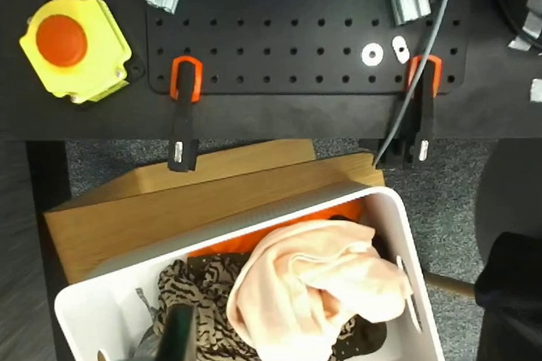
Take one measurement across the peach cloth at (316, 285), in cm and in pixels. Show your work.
Actual size ≈ 18.2 cm
Endpoints: (238, 335), (374, 249)
Size in pixels = √((374 − 238)² + (335 − 249)²) = 161 px
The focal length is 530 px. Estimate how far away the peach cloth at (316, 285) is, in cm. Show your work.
Depth = focal length × actual size / size in pixels = 530 × 18.2 / 161 = 59.9 cm
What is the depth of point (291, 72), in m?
0.51
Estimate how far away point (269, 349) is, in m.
0.57
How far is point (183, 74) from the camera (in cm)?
50.4
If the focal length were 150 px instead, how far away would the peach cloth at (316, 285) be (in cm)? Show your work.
Depth = focal length × actual size / size in pixels = 150 × 18.2 / 161 = 17.0 cm
